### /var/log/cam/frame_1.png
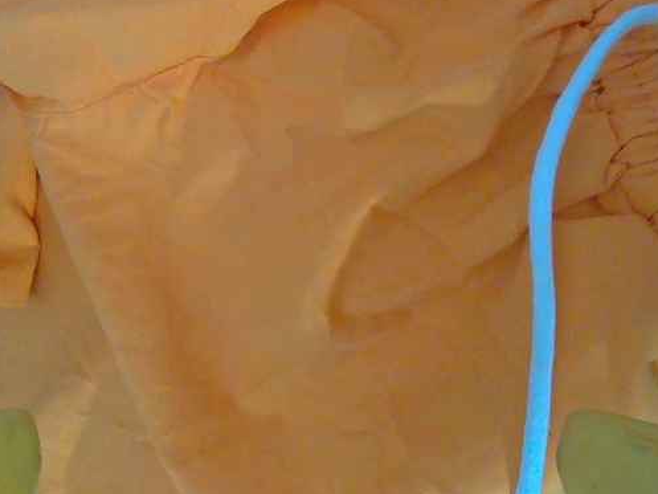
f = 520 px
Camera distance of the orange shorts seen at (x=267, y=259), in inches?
8 inches.
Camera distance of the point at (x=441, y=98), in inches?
6 inches.
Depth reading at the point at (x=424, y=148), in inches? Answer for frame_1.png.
6 inches.
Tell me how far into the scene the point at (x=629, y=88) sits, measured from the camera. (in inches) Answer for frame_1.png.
5 inches.
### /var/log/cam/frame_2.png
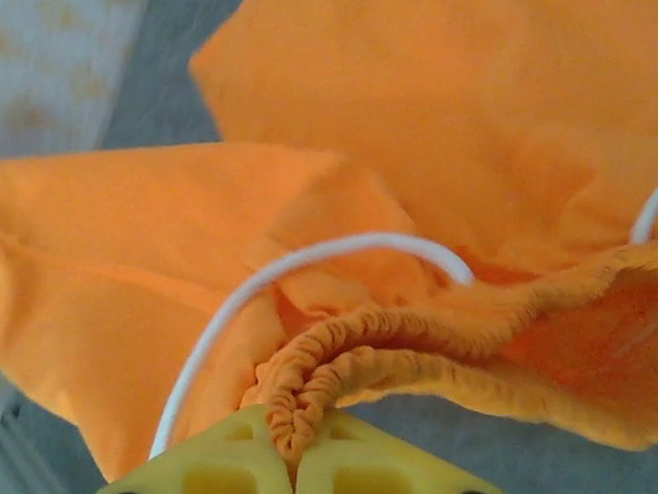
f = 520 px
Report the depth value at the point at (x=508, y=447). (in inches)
11 inches.
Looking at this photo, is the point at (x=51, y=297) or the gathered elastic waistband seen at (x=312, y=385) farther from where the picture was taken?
The point at (x=51, y=297).
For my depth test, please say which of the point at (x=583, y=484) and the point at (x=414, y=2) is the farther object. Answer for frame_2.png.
The point at (x=414, y=2).
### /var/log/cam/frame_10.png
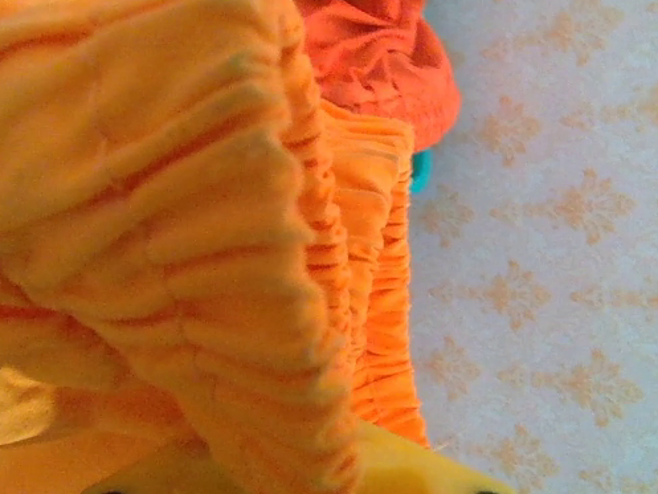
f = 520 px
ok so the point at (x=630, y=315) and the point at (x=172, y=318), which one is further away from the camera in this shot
The point at (x=630, y=315).
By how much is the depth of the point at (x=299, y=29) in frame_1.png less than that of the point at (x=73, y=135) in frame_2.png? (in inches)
21 inches.
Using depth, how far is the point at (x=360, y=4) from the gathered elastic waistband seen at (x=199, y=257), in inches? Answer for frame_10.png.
15 inches.
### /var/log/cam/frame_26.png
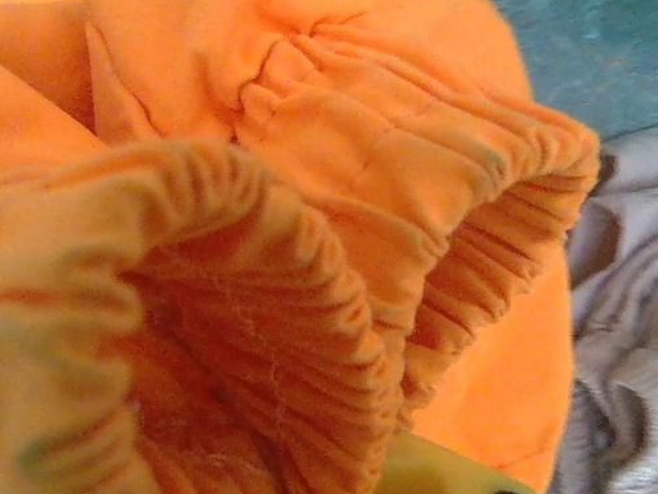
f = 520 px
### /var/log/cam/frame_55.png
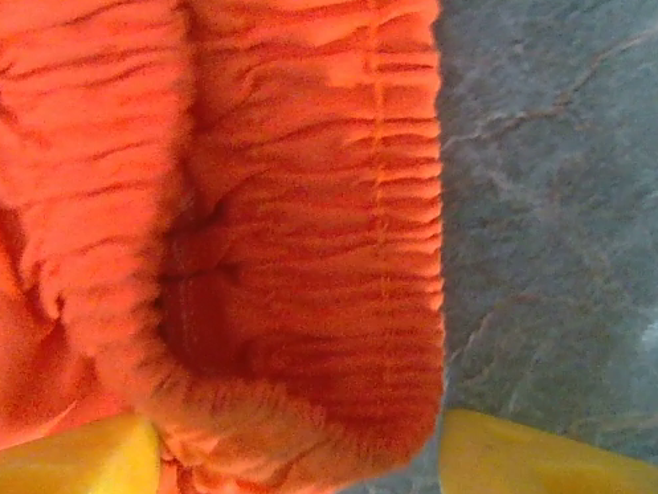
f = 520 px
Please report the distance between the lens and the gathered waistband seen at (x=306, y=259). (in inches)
3 inches.
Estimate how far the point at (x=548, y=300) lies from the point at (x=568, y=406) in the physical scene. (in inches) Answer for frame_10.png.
3 inches.
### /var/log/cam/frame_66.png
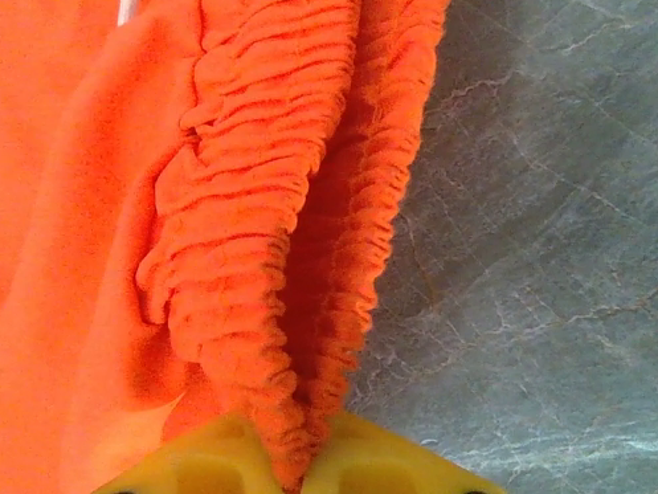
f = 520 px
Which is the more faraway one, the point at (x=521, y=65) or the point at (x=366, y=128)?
The point at (x=521, y=65).
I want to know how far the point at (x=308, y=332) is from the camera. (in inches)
3 inches.
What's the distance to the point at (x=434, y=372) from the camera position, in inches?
7 inches.
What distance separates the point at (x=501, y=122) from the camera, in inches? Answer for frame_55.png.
3 inches.
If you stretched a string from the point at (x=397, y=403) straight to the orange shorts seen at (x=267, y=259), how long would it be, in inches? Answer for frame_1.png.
3 inches.
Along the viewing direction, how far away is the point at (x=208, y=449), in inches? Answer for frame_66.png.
3 inches.
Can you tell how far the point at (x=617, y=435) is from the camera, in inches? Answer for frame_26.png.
11 inches.
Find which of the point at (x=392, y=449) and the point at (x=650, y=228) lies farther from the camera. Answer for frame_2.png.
The point at (x=650, y=228).
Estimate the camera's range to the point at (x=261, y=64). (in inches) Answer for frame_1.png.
7 inches.
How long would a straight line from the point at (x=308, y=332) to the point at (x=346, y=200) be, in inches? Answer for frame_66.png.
1 inch.
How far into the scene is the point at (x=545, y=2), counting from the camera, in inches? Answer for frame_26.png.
11 inches.
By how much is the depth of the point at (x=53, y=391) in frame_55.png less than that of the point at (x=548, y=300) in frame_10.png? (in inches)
14 inches.
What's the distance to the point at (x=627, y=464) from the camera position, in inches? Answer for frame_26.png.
11 inches.
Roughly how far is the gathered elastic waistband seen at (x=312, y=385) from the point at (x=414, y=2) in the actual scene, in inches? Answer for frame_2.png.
14 inches.
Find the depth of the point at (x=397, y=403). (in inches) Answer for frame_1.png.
7 inches.
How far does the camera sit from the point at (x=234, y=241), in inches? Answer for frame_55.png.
3 inches.
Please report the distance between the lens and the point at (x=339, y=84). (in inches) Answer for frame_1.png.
6 inches.
